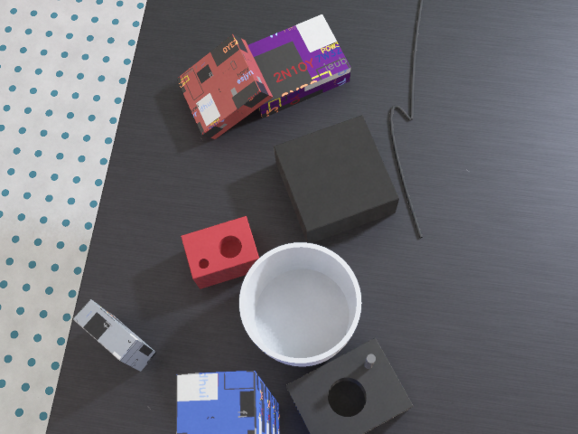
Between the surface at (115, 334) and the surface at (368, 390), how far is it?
22.1 centimetres.
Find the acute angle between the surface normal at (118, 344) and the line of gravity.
0°.
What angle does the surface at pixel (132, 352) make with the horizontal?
89°.
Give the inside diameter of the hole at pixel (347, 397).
3.3 centimetres.
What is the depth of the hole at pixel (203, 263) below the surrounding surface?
0.8 centimetres.
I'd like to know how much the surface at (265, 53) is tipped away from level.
0°.
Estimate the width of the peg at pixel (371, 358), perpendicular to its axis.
0.7 centimetres.
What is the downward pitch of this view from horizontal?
72°.
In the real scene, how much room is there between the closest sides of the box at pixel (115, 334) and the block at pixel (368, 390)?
12.5 centimetres.
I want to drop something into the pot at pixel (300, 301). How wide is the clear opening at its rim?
9.6 centimetres.
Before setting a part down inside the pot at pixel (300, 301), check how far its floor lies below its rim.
6.0 centimetres.
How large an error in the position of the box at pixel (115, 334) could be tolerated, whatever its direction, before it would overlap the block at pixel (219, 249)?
7.0 centimetres.
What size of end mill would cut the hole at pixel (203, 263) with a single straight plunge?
0.9 centimetres.
